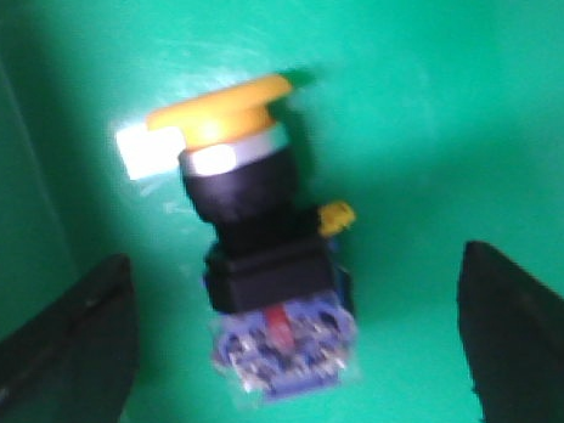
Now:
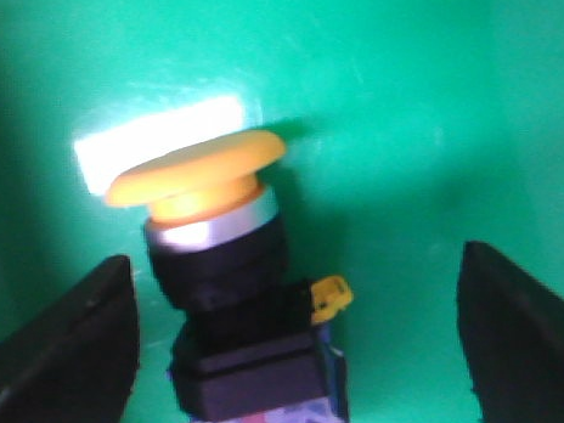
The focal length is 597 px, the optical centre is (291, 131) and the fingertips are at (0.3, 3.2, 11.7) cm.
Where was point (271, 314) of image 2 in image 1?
[285, 225]
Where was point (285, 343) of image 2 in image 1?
[296, 246]
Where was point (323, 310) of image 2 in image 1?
[329, 224]
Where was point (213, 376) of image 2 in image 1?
[238, 275]
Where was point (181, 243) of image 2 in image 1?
[208, 166]
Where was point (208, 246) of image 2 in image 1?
[230, 168]
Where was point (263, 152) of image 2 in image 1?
[272, 89]
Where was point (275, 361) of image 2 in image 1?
[290, 262]
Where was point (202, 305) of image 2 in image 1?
[228, 216]
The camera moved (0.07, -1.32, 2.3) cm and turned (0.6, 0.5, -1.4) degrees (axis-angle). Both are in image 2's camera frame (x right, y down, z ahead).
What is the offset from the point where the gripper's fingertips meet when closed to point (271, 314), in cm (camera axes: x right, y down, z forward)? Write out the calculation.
In image 1: (285, 225)
Lens distortion: small
Without the rotation = (285, 225) rotated by (-0.6, -0.5, 1.4) degrees = (277, 231)
Shift in y = 231 - 314 = -83 px
Pixels from centre = 231 - 131 = 100 px
Depth = (focal length × move down - pixels from centre × move ahead) / shift = (597 × (-1.32) - 100 × 2.3) / (-83) = (-788.04 - 230) / (-83) = -1018.04 / (-83) = 12.3 cm
Right of the camera = (x - centre x) × depth / focal length = (271 - 291) × 12.3 / 597 = -0.4 cm
Down from the camera = (y - centre y) × depth / focal length = (314 - 131) × 12.3 / 597 = 3.8 cm
Offset = (right, down, depth) - fingertips = (-0.4, 3.8, 12.3) - (0.3, 3.2, 11.7) = (-0.7, 0.6, 0.6) cm
Would closing now pinch that exact spot? yes
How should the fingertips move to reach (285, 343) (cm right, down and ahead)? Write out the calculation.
In image 1: (296, 246)
Lens distortion: small
Without the rotation = (296, 246) rotated by (-0.6, -0.5, 1.4) degrees = (288, 253)
Shift in y = 253 - 343 = -90 px
Pixels from centre = 253 - 131 = 122 px
Depth = (focal length × move down - pixels from centre × move ahead) / shift = (597 × (-1.32) - 122 × 2.3) / (-90) = (-788.04 - 280.6) / (-90) = -1068.64 / (-90) = 11.9 cm
Right of the camera = (x - centre x) × depth / focal length = (285 - 291) × 11.9 / 597 = -0.1 cm
Down from the camera = (y - centre y) × depth / focal length = (343 - 131) × 11.9 / 597 = 4.2 cm
Offset = (right, down, depth) - fingertips = (-0.1, 4.2, 11.9) - (0.3, 3.2, 11.7) = (-0.4, 1.0, 0.2) cm
Would closing now pinch that exact spot? maybe
